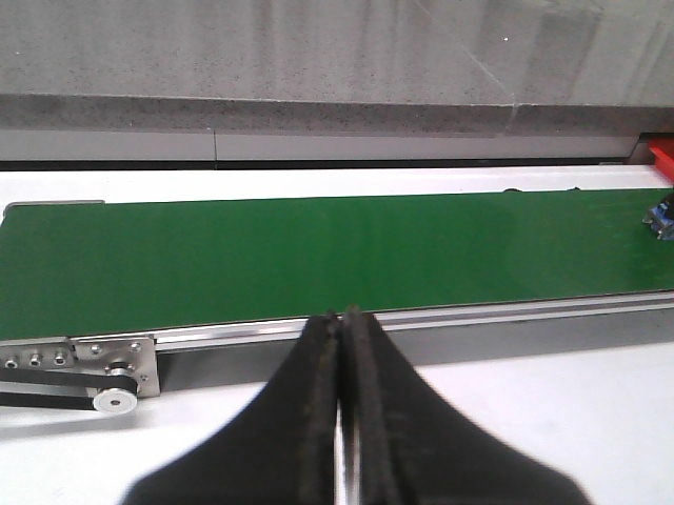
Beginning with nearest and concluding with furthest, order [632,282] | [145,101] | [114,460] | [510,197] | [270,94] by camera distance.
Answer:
[114,460]
[632,282]
[510,197]
[145,101]
[270,94]

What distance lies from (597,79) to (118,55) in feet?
2.156

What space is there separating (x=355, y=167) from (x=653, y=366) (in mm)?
397

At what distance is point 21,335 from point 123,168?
327mm

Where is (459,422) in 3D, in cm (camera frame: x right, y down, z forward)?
(1.7, 2.7, 7.3)

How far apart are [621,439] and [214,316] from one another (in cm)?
32.5

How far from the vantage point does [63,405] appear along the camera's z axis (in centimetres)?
35.2

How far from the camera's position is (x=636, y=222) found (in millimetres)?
509

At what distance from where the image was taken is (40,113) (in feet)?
1.852

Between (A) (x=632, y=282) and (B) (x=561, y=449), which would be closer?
(B) (x=561, y=449)

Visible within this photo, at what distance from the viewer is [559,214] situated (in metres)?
0.509

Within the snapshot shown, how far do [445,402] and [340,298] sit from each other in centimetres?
32.0

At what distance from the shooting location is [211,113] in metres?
0.596

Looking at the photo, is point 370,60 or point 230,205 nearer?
point 230,205

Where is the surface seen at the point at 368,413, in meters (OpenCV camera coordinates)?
(0.004, 0.027, 0.077)

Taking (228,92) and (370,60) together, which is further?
(370,60)

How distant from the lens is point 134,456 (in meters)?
0.357

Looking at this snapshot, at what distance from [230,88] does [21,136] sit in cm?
23.7

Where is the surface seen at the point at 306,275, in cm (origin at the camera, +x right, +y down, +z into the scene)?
(-2.5, 3.7, 41.4)

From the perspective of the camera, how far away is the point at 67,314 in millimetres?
360

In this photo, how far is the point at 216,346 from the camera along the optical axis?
0.377 meters

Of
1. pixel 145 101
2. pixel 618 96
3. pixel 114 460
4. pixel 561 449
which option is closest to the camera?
pixel 114 460

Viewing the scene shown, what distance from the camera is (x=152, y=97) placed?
574mm
